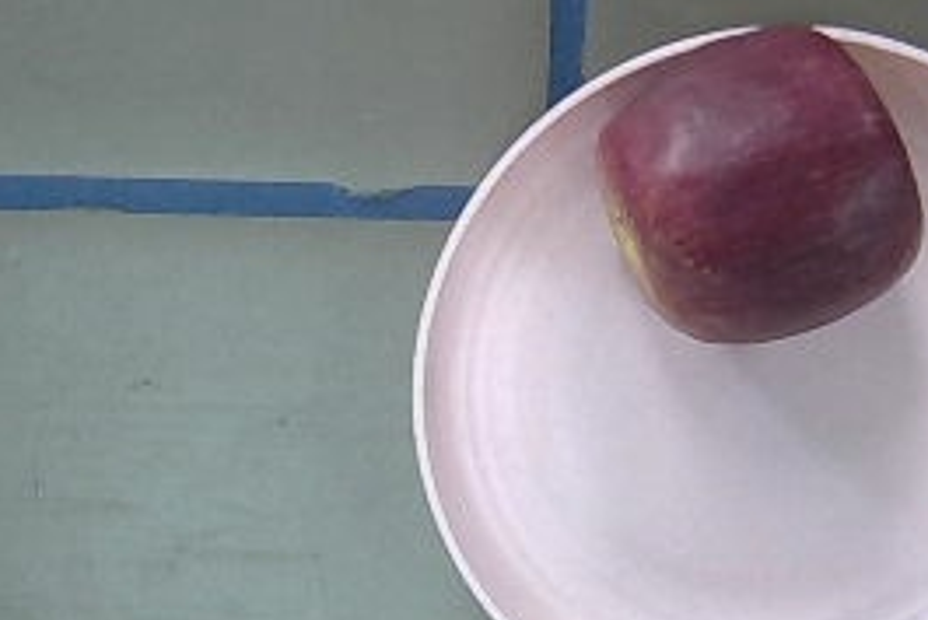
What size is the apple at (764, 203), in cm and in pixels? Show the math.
Real size ≈ 7.3 cm
Edges: (697, 47), (816, 324)
Size in pixels = √((816 - 697)² + (324 - 47)²) = 301 px
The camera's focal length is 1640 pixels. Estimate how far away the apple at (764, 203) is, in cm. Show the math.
Depth = focal length × real size / size in pixels = 1640 × 7.3 / 301 = 39.8 cm
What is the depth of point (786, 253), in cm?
38.8
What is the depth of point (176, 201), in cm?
46.4
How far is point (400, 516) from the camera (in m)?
0.480
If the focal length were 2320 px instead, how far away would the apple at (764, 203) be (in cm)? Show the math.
Depth = focal length × real size / size in pixels = 2320 × 7.3 / 301 = 56.3 cm
